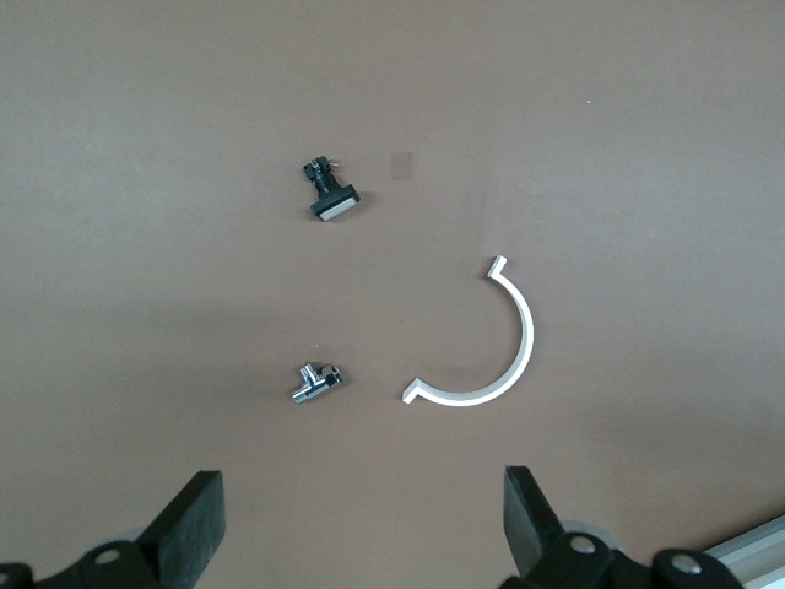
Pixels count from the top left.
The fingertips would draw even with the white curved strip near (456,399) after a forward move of 0.369 m.
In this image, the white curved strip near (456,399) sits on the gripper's right.
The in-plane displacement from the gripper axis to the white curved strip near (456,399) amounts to 0.078 m right and 0.083 m down.
